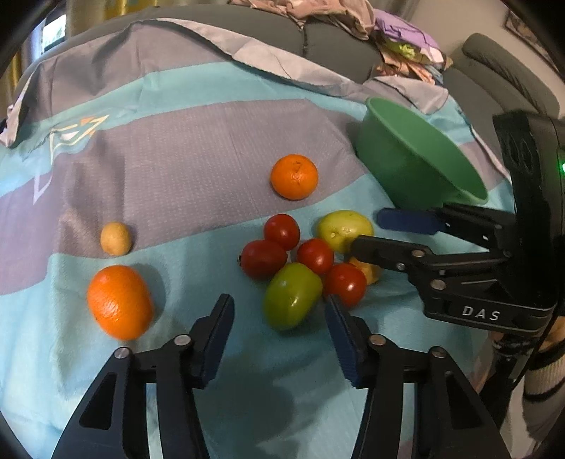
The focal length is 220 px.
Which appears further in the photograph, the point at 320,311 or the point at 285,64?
the point at 285,64

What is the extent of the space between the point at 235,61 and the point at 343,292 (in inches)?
18.76

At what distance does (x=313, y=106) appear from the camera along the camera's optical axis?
0.25 metres

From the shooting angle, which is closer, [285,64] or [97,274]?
[97,274]

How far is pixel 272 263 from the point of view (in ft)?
0.46

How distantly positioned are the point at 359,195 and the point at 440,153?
0.23 meters

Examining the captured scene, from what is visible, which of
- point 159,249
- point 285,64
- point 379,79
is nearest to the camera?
point 159,249

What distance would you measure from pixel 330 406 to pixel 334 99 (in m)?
0.47

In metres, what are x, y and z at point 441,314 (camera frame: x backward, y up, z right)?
(-0.076, -0.034, 0.074)

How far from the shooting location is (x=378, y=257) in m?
0.12

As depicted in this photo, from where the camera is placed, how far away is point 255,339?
0.422 feet

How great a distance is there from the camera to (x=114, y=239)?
123 mm

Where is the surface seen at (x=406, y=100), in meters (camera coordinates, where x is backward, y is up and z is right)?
(-0.455, 0.411, 0.365)

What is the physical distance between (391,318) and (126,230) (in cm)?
19.7

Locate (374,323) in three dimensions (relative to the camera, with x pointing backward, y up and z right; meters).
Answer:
(-0.123, -0.052, 0.060)

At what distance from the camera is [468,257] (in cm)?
8.2

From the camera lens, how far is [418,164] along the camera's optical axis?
161 millimetres

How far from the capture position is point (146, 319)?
101 mm

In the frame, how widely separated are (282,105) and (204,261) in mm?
225

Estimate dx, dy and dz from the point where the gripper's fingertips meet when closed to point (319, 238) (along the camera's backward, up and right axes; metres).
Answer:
(-0.027, 0.037, 0.028)

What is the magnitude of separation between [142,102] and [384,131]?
0.36 metres

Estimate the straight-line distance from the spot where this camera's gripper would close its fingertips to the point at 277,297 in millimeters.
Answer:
8

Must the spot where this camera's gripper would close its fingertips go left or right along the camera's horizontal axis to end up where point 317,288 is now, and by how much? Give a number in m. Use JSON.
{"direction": "right", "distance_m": 0.023}

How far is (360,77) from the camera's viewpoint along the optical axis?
1.517 feet

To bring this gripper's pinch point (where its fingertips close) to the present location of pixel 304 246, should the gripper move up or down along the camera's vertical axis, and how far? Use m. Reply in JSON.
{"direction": "up", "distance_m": 0.031}

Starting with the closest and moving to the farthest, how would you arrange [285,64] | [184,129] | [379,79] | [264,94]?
[184,129], [264,94], [285,64], [379,79]
